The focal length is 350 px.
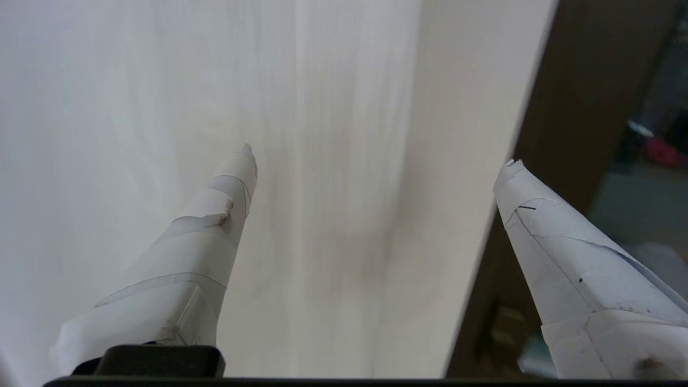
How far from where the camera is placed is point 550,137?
1.080 ft

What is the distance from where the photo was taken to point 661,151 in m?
0.323

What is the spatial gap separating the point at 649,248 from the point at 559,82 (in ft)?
0.707

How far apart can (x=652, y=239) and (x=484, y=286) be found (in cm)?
17.7

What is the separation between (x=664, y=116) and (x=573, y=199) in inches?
3.96

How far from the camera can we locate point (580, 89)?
30.6 centimetres

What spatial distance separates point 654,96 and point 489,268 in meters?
0.226

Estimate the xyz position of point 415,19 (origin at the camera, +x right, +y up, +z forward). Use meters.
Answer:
(0.047, 0.123, 0.240)

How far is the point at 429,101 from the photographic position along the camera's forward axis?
0.264 metres

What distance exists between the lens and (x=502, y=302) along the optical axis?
0.431 meters

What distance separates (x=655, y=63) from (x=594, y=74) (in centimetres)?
4.3

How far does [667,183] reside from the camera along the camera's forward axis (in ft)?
1.101

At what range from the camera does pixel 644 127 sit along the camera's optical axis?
31.4 centimetres

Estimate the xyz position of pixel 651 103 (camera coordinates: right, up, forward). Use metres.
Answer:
(0.268, 0.083, 0.305)

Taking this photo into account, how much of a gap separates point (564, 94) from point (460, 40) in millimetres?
134

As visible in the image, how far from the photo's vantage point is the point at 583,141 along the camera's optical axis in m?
0.324

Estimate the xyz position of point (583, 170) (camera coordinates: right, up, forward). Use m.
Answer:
(0.230, 0.026, 0.336)

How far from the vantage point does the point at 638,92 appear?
296 millimetres
